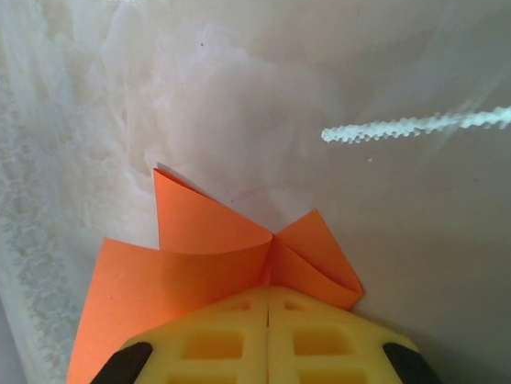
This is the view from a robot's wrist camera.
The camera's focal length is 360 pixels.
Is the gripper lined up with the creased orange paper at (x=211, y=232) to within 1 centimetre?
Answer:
nope
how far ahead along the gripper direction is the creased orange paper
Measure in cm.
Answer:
Estimated 1.6 centimetres.
